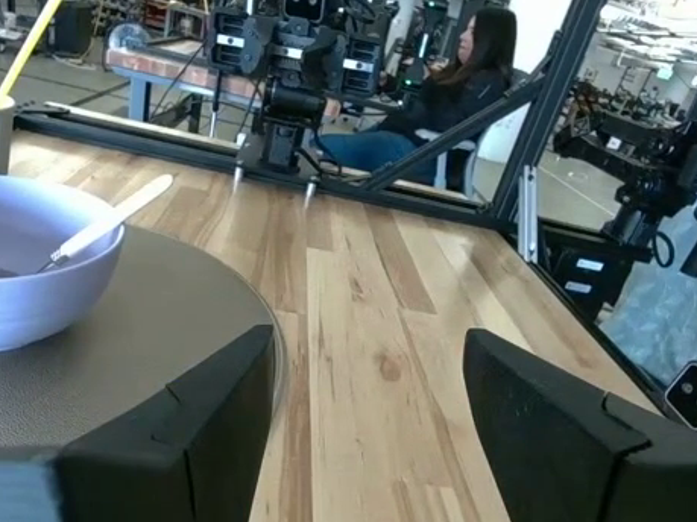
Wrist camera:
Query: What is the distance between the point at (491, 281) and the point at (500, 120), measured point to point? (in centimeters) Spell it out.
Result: Thirty centimetres
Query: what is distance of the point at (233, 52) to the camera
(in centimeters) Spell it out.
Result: Fifty-three centimetres
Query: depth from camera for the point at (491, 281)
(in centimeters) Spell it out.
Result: Sixty-three centimetres
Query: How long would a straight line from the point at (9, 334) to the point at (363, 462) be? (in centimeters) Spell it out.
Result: Twenty-two centimetres
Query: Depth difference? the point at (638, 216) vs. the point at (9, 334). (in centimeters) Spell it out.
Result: Sixty centimetres
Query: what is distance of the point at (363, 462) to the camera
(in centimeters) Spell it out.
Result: Thirty centimetres
